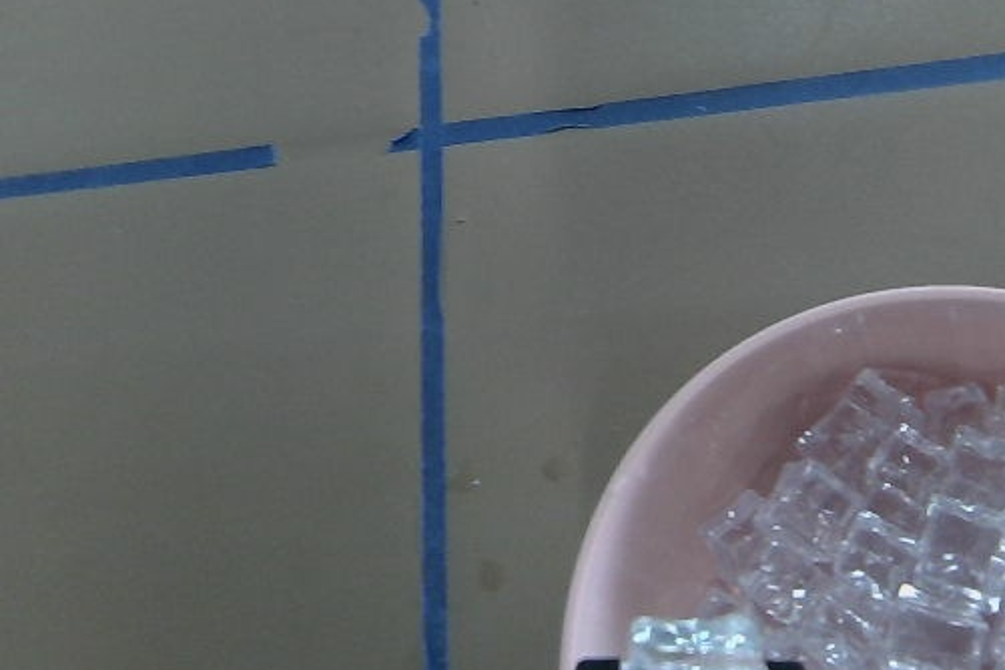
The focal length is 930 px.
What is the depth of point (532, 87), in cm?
38.8
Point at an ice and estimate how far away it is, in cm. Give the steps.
Pixel: (679, 658)
Edges: (626, 655), (763, 655)
Size in the image = 763 - 626 = 137 px
Physical size ≈ 2.2 cm
Depth = focal length * physical size / size in the image = 930 * 2.2 / 137 = 14.9 cm
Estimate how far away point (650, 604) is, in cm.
28.4
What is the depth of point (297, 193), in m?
0.399
